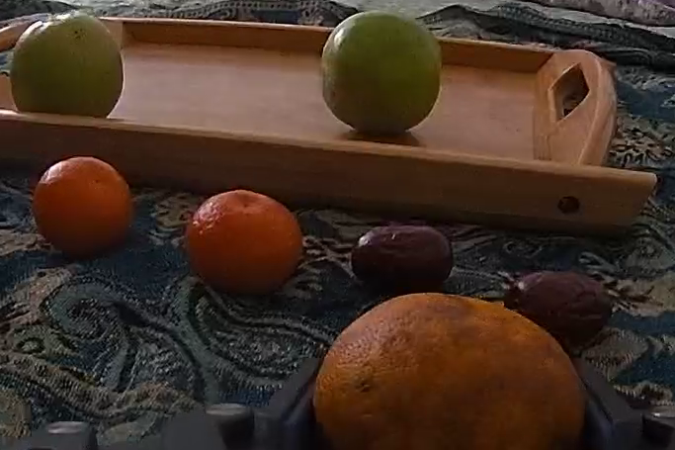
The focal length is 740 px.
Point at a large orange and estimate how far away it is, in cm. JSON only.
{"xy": [450, 413], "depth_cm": 10.3}
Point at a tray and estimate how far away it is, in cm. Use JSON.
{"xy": [282, 161], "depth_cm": 28.0}
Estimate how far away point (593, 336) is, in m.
0.20
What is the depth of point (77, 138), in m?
0.28
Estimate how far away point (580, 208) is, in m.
0.27
